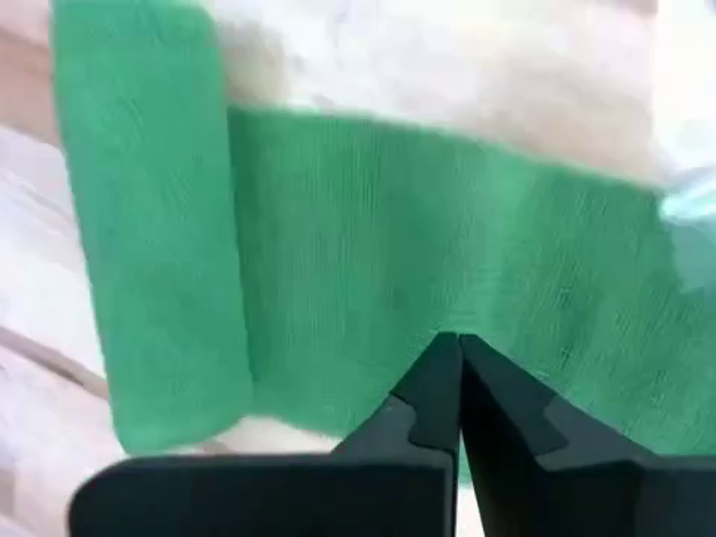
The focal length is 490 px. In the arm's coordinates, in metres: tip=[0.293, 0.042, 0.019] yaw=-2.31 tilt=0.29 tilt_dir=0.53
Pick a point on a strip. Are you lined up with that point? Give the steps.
Strip: pixel (495, 254)
Spot straight below the gripper: (475, 320)
Gap right in the image ≈ 0.004 m
Gap up in the image ≈ 0.017 m
Image right, in the arm's axes = (cos(yaw), sin(yaw)) = (cos(-2.31), sin(-2.31)) = (-0.674, -0.739)
Image up, in the arm's axes = (-sin(yaw), cos(yaw)) = (0.739, -0.674)
Move = gap right * image right + gap up * image up = 0.004 * (-0.674, -0.739) + 0.017 * (0.739, -0.674) = (0.010, -0.014) m
Target = tip + move = (0.293, 0.042) + (0.010, -0.014) = (0.303, 0.028) m
Length of the move = sqrt(0.010^2 + (-0.014)^2) = 0.017 m
Lined up (within 0.02 m)? 0.017 < 0.02, so yes
